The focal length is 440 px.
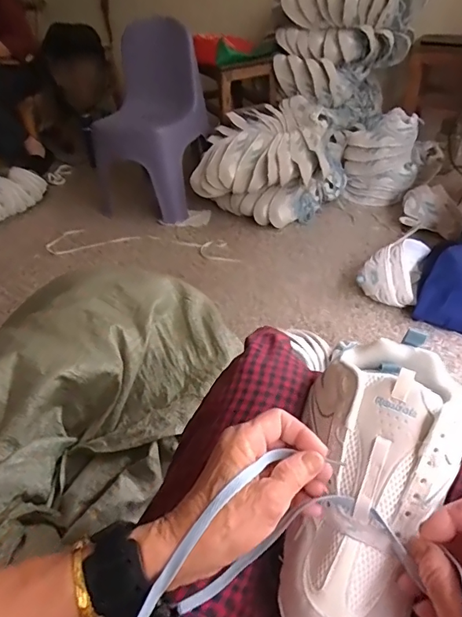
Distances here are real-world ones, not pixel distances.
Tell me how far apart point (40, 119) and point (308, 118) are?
4.478 ft

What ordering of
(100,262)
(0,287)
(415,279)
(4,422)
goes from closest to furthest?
(4,422), (415,279), (0,287), (100,262)

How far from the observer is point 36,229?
1.617 meters

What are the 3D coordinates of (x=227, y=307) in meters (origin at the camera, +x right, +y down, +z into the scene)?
(-0.010, -0.002, 1.196)

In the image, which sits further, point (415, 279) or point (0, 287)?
point (0, 287)

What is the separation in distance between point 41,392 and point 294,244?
96.8 cm

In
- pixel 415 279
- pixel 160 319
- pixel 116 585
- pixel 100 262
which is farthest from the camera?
pixel 100 262

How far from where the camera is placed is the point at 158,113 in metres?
1.585

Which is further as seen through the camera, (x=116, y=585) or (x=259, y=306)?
(x=259, y=306)

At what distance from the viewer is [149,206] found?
173.4cm

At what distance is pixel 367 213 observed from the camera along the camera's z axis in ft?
5.043

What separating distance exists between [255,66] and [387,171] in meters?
0.618

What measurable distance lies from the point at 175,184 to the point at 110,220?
0.298 meters

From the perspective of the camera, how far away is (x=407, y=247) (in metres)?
1.133

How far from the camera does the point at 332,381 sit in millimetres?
376

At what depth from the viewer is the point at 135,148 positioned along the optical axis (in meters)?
1.623

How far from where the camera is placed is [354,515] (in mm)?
318

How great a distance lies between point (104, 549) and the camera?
0.277 metres

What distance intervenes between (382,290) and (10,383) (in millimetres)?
846

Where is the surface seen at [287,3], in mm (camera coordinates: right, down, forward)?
(191, -1029, 1498)

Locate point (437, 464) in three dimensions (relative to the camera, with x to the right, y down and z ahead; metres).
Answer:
(0.151, 0.113, 0.323)

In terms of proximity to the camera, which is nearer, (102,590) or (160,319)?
(102,590)

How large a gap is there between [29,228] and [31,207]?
0.174 m
